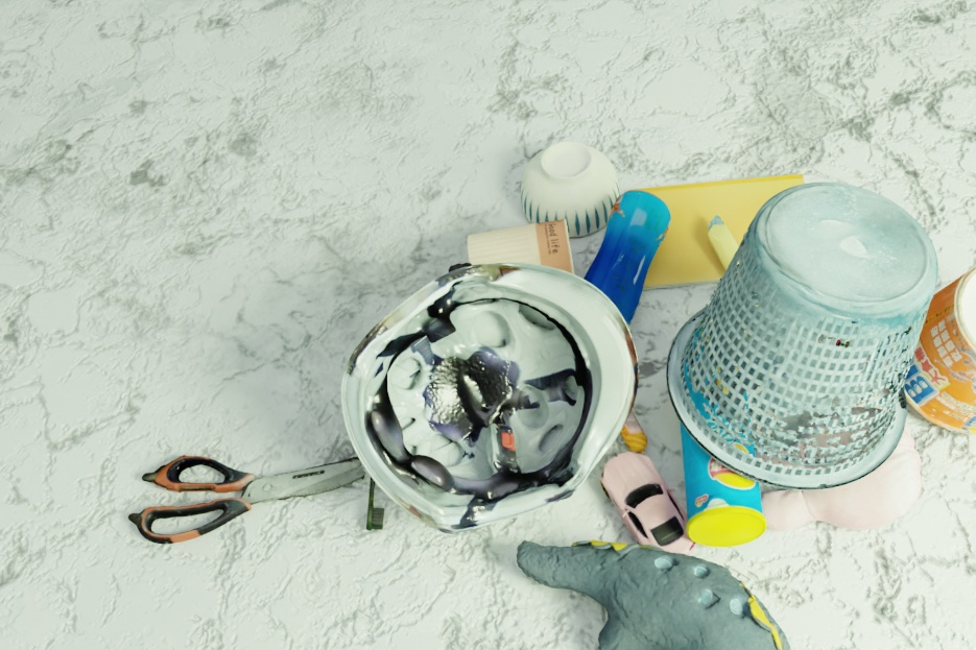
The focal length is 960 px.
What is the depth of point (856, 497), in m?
0.87
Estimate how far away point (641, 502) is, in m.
0.88
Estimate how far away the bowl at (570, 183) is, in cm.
108.8
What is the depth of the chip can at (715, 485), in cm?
90.3
